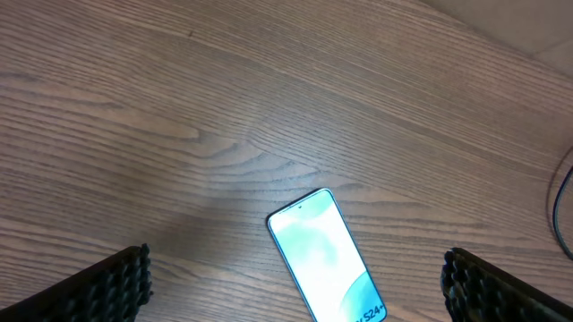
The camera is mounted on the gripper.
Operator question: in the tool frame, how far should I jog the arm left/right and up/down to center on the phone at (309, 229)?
0.023m right, 0.121m down

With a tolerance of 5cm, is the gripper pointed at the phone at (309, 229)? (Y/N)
N

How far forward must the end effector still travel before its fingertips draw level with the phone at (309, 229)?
Around 0.166m

